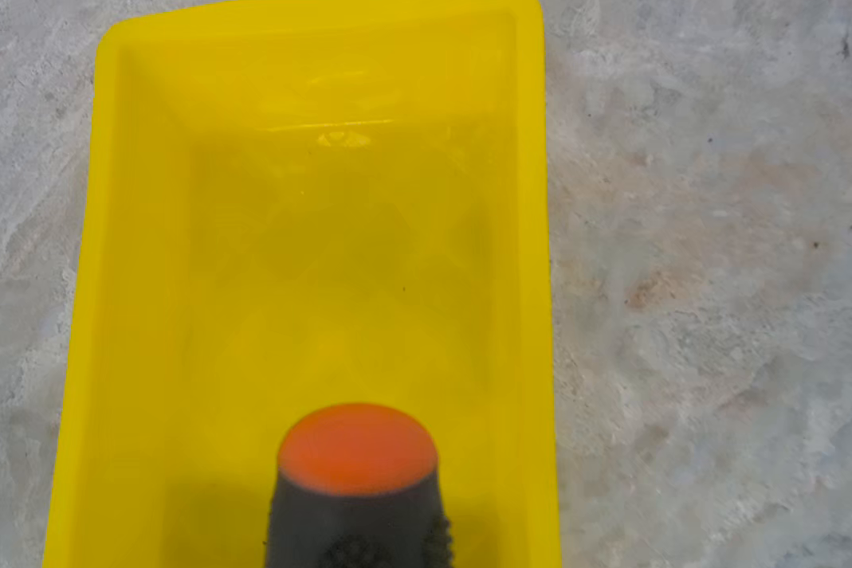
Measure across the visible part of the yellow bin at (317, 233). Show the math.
Actual span ~ 17.1 cm
Opposite edges: (69, 355), (551, 355)
Span in pixels = 551 - 69 = 482 px
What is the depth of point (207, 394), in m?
0.264
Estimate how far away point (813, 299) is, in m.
0.235
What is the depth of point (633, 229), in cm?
25.0
